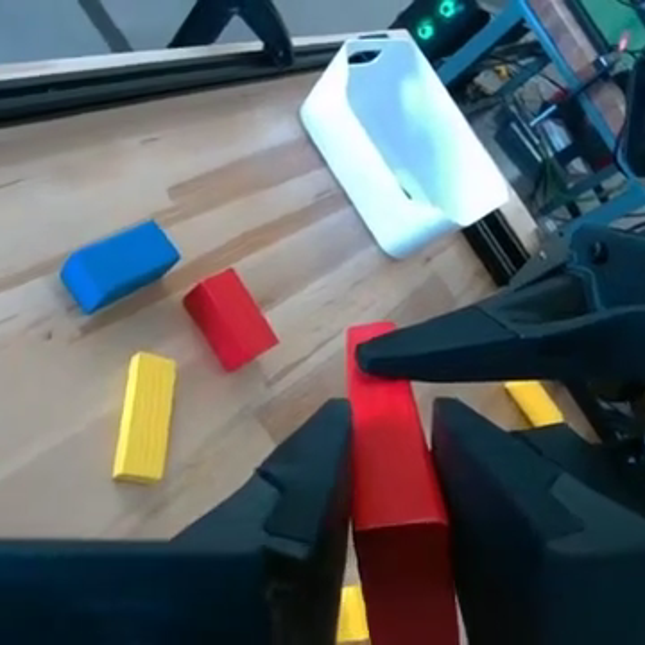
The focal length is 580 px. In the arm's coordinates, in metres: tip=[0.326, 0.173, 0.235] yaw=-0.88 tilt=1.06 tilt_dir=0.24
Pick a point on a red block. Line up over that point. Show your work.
Red block: at (393, 493)
Spot straight below the gripper: (389, 433)
Error right in the picture ≈ -0.006 m
Error up in the picture ≈ -0.015 m
Picture right, in the arm's axes = (cos(yaw), sin(yaw)) = (cos(-0.88), sin(-0.88)) = (0.637, -0.771)
Picture up, in the arm's axes = (-sin(yaw), cos(yaw)) = (0.771, 0.637)
Move = error right × picture right + error up × picture up = -0.006 × (0.637, -0.771) + (-0.015) × (0.771, 0.637) = (-0.015, -0.005) m
Goal = tip + move = (0.326, 0.173) + (-0.015, -0.005) = (0.311, 0.168) m
Distance to move = √((-0.015)² + (-0.005)²) = 0.016 m
Already lined up (within 0.02 m)? 0.016 < 0.02, so yes
